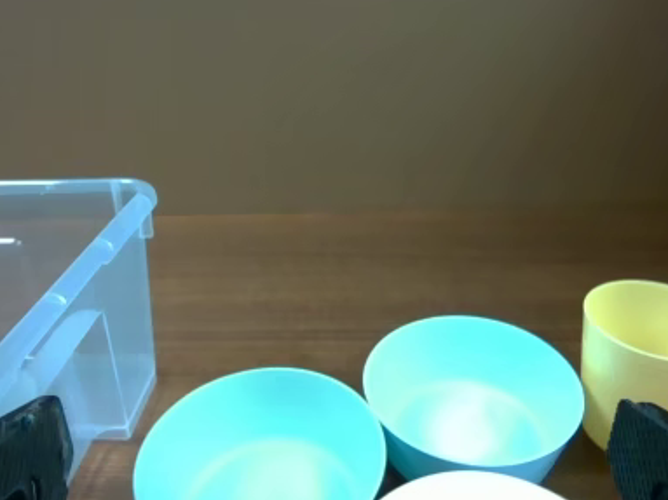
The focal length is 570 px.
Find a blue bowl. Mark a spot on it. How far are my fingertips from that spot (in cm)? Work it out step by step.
Where the fingertips would meet: at (352, 426), depth ≈ 9.5 cm
Blue bowl: at (260, 462), depth ≈ 31.7 cm
Forward = object depth - fingertip depth = 31.7 - 9.5 = 22.2 cm
Right of the fingertips ≈ -5.2 cm
Down from the fingertips ≈ 10.2 cm
Total distance = √(forward² + right² + down²) = √(22.2² + (-5.2)² + 10.2²) = 25.0 cm
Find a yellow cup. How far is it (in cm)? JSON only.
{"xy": [663, 337], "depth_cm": 33.8}
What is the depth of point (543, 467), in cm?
27.4
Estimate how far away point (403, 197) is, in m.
0.64
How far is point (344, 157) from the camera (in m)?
0.62
